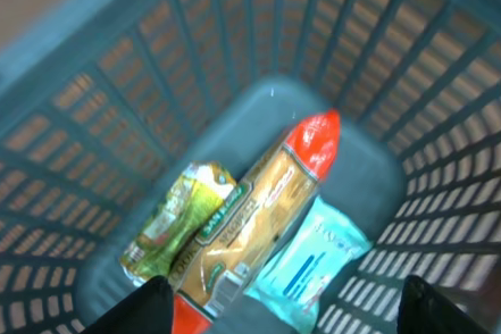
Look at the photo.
alignment offset from the gripper axis to the grey basket at [474, 72] (centimeters; count right and up as positive): +15.2, +1.2
camera-to-grey basket at [474, 72] distance (centimeters): 28.6
the red-ended packet at [222, 259] L/R of the gripper: left
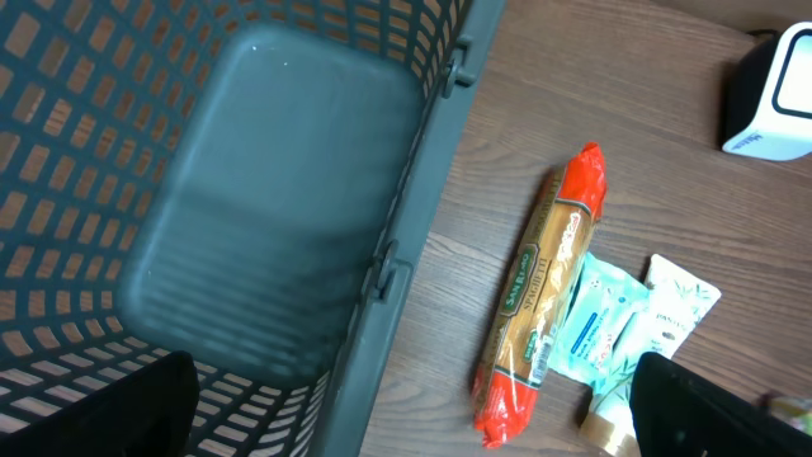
camera-to-basket at [232, 131] distance (centimeters): 44.3
the green packet at [610, 296] L/R of the gripper: right
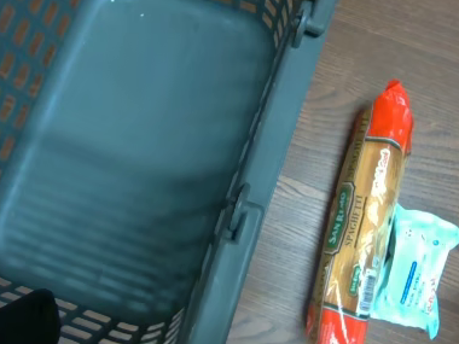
camera-to-green packet at [424, 237] distance (centimeters): 42.4
the basket at [92, 77] L/R of the gripper: left
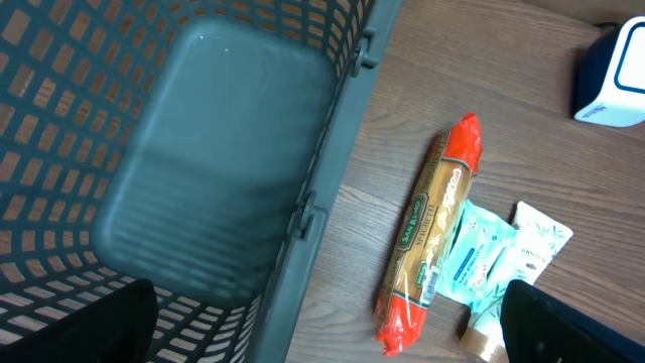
camera-to-green packet at [485, 235] distance (centimeters): 42.3
the basket at [184, 102] L/R of the gripper: left
